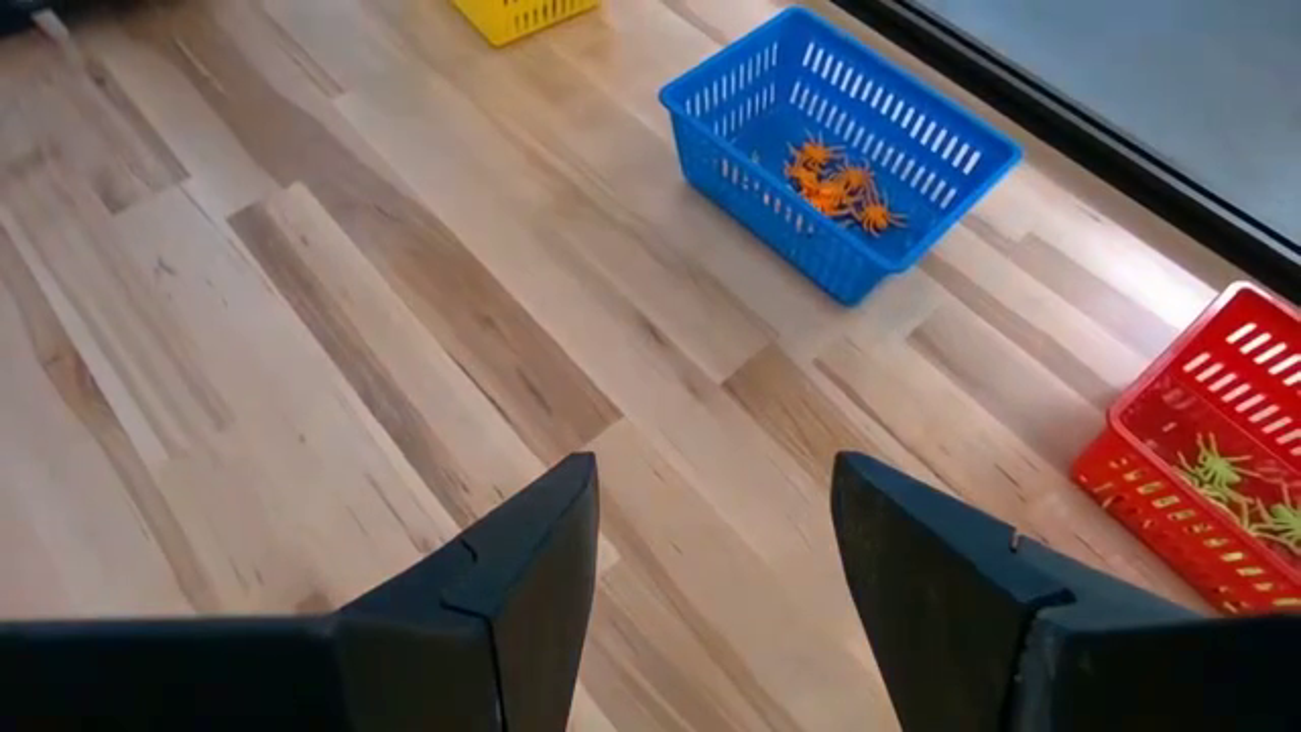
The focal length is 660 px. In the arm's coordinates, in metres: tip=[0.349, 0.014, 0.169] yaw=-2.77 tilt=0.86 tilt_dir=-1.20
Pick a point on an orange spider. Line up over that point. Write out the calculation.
Orange spider: pixel (875, 216)
Spot straight below the gripper: (692, 625)
Offset right in the picture ≈ 0.106 m
Offset up in the picture ≈ 0.214 m
Picture right, in the arm's axes = (cos(yaw), sin(yaw)) = (cos(-2.77), sin(-2.77)) = (-0.932, -0.363)
Picture up, in the arm's axes = (-sin(yaw), cos(yaw)) = (0.363, -0.932)
Move = offset right · picture right + offset up · picture up = 0.106 · (-0.932, -0.363) + 0.214 · (0.363, -0.932) = (-0.021, -0.238) m
Goal = tip + move = (0.349, 0.014) + (-0.021, -0.238) = (0.328, -0.224) m
Length of the move = √((-0.021)² + (-0.238)²) = 0.239 m
Lined up before the move (within 0.02 m)? 0.239 ≥ 0.02, so no
